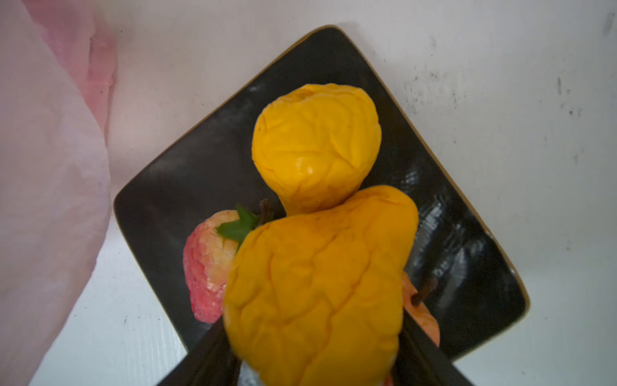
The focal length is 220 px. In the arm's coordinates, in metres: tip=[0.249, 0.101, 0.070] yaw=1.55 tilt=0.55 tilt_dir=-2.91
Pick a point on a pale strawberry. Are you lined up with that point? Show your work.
Pale strawberry: at (206, 267)
Going straight down, the gripper lands at: (312, 311)
Error right in the picture ≈ -0.057 m
Error up in the picture ≈ 0.013 m
Picture right, in the arm's axes = (cos(yaw), sin(yaw)) = (cos(1.55), sin(1.55)) = (0.021, 1.000)
Picture up, in the arm's axes = (-sin(yaw), cos(yaw)) = (-1.000, 0.021)
Move = error right × picture right + error up × picture up = -0.057 × (0.021, 1.000) + 0.013 × (-1.000, 0.021) = (-0.014, -0.057) m
New position = tip + move = (0.249, 0.101) + (-0.014, -0.057) = (0.235, 0.044) m
Distance to move = √((-0.014)² + (-0.057)²) = 0.059 m
Lined up (within 0.02 m)? 0.059 ≥ 0.02, so no
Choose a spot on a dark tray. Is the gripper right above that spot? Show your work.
Dark tray: at (186, 180)
Going straight down, the gripper lands at: (312, 311)
Error right in the picture ≈ -0.096 m
Error up in the picture ≈ 0.059 m
Picture right, in the arm's axes = (cos(yaw), sin(yaw)) = (cos(1.55), sin(1.55)) = (0.021, 1.000)
Picture up, in the arm's axes = (-sin(yaw), cos(yaw)) = (-1.000, 0.021)
Move = error right × picture right + error up × picture up = -0.096 × (0.021, 1.000) + 0.059 × (-1.000, 0.021) = (-0.061, -0.095) m
New position = tip + move = (0.249, 0.101) + (-0.061, -0.095) = (0.188, 0.006) m
Distance to move = √((-0.061)² + (-0.095)²) = 0.113 m
Lined up (within 0.02 m)? 0.113 ≥ 0.02, so no
